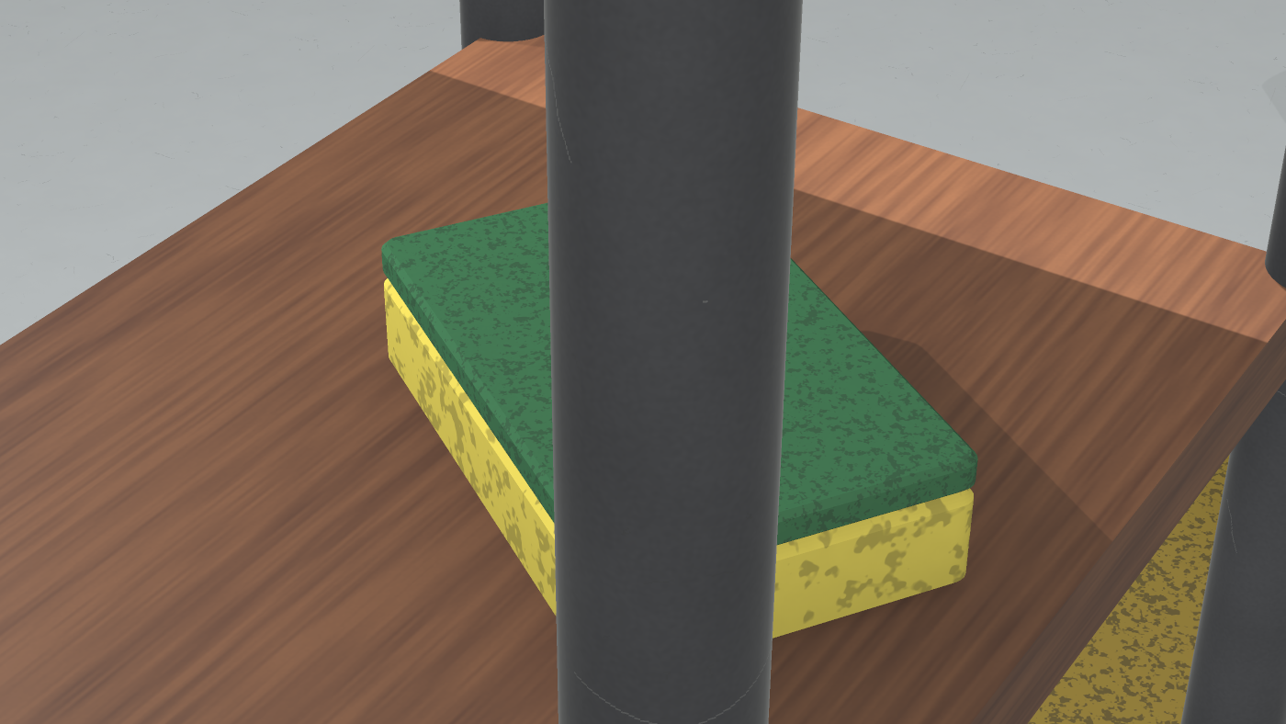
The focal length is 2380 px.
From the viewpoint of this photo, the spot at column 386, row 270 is 39.5 cm away.
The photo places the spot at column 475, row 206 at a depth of 45.3 cm.
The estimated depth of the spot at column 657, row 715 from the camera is 22.8 cm.
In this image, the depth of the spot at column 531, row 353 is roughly 36.9 cm.
